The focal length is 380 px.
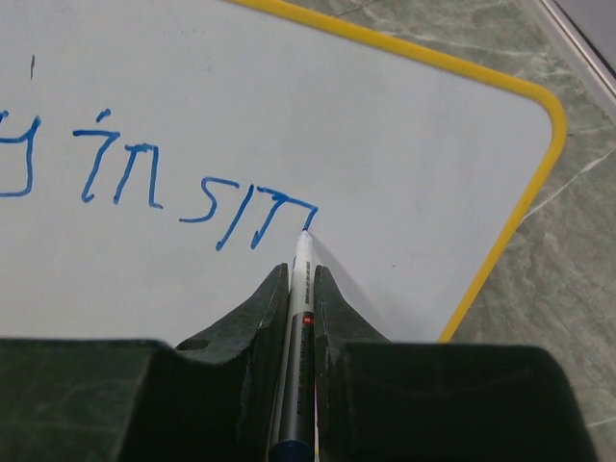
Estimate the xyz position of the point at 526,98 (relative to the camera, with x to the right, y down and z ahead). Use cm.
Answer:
(8.8, -5.5, 15.8)

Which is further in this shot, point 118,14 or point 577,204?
point 577,204

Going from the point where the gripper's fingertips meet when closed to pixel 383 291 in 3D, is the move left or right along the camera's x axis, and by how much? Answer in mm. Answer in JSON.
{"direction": "right", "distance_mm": 42}

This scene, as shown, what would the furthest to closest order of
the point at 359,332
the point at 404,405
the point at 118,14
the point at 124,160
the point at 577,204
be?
the point at 577,204, the point at 124,160, the point at 118,14, the point at 359,332, the point at 404,405

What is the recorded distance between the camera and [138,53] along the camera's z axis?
0.163 metres

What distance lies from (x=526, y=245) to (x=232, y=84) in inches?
11.77

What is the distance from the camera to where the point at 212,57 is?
0.162 m

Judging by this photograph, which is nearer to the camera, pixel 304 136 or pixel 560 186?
pixel 304 136

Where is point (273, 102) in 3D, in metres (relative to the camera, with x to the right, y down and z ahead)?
(-0.019, -0.057, 0.169)

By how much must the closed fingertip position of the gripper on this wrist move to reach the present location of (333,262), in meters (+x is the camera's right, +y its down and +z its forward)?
(0.015, -0.001, 0.054)

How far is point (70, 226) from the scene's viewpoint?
0.686ft

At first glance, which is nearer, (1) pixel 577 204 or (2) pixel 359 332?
(2) pixel 359 332

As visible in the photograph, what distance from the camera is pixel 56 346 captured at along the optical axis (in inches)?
1.37

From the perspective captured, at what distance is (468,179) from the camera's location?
176 millimetres

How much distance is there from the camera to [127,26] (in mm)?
158

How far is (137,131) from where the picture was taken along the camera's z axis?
180 millimetres

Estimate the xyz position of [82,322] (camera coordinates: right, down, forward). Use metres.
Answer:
(-0.152, 0.060, 0.244)

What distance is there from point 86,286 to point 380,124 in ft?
0.644

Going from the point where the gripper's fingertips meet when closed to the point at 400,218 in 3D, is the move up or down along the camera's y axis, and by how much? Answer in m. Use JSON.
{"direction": "up", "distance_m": 0.024}

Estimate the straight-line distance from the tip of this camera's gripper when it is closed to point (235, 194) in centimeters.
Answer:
6.5

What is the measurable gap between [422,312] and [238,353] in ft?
0.533

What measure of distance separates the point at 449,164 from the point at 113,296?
20.6 centimetres

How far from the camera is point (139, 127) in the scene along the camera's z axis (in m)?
0.179

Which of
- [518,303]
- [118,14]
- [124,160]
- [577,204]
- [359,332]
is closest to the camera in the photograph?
[359,332]

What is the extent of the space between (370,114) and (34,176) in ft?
0.575

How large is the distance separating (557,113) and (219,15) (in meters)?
0.147

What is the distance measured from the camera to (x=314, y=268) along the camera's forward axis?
15.6 cm
